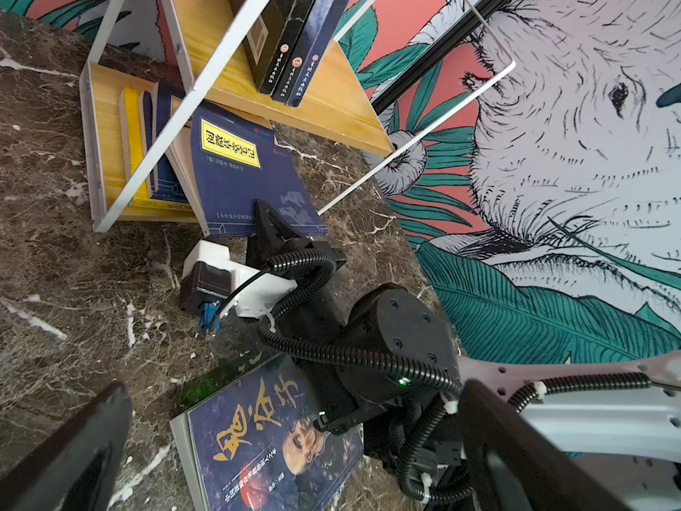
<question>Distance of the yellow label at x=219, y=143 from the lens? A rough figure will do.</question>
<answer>37cm.</answer>
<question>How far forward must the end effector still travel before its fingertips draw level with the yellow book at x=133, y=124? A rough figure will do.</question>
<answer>32cm.</answer>
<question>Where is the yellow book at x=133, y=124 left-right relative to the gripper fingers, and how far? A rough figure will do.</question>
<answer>17cm left.</answer>
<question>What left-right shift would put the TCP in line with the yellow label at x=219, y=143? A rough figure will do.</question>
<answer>7cm left.</answer>
